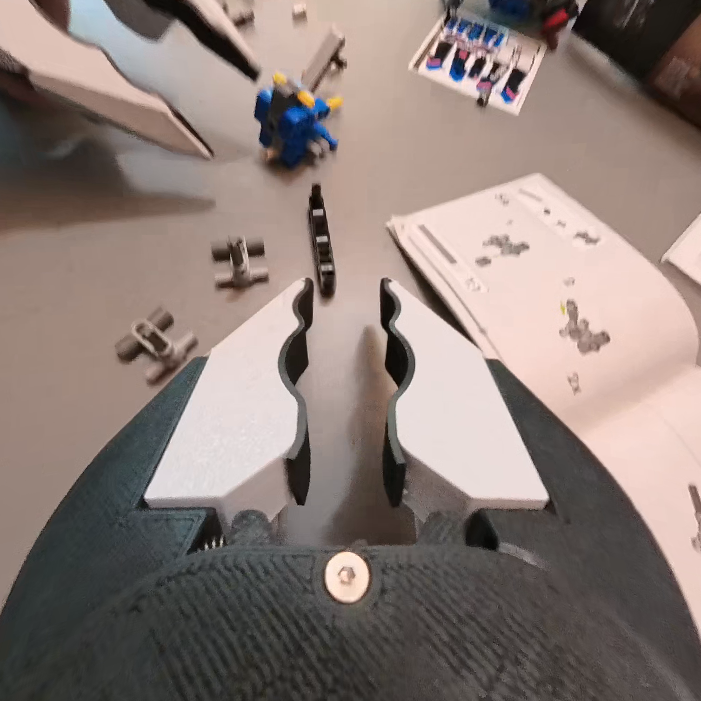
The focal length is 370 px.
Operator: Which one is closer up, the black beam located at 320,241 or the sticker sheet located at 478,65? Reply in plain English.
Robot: The closer one is the black beam.
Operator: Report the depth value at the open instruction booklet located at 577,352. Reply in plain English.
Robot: Roughly 162 mm.
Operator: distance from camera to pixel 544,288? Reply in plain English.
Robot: Pixel 544,288 sits about 173 mm away.
